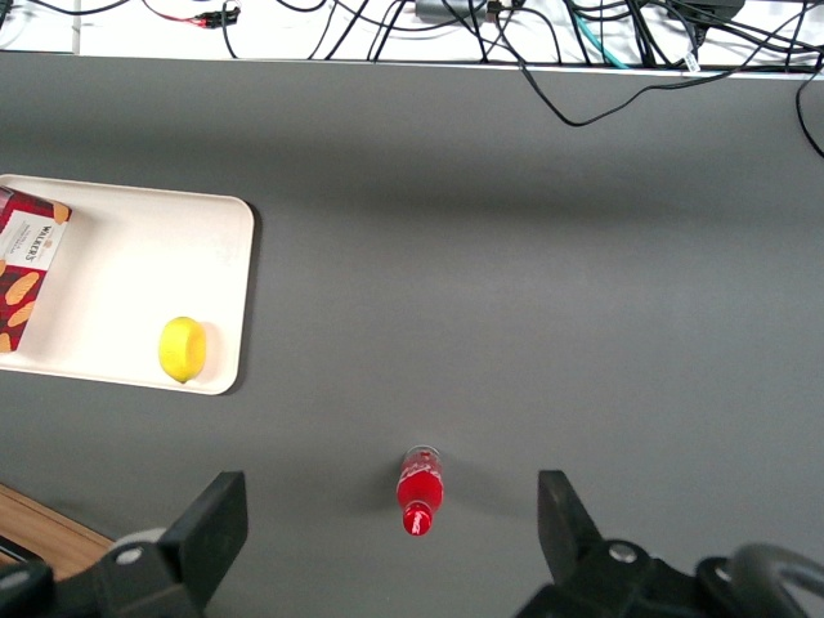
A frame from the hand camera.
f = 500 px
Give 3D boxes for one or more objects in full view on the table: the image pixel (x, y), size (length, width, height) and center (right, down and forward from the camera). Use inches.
1. red soda bottle: [420, 484], [1.9, 1.7, 7.3], [0.4, 7.7, 22.2] in

